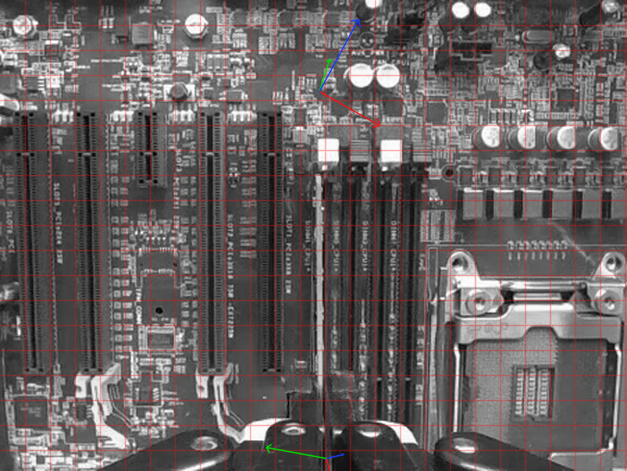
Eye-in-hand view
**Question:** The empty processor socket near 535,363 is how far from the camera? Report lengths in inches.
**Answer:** It's about 7.9 inches away.

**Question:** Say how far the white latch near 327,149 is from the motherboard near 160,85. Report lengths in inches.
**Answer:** About 2.5 inches.

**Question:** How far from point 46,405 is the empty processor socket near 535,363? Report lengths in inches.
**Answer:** Roughly 6.9 inches in a straight line.

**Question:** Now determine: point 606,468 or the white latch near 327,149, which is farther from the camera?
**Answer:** Point 606,468, it's more distant.

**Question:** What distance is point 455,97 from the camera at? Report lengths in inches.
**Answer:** Its depth is about 7.5 inches.

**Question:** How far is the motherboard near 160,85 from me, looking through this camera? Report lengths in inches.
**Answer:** Around 7.2 inches.

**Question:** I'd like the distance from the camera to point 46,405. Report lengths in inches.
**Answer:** Estimated at 7.6 inches.

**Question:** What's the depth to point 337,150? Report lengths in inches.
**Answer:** The camera is 6.7 inches from point 337,150.

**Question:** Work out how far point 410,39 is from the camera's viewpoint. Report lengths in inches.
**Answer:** That's 7.2 inches.

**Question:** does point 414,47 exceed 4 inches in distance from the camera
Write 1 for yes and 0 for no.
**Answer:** 1

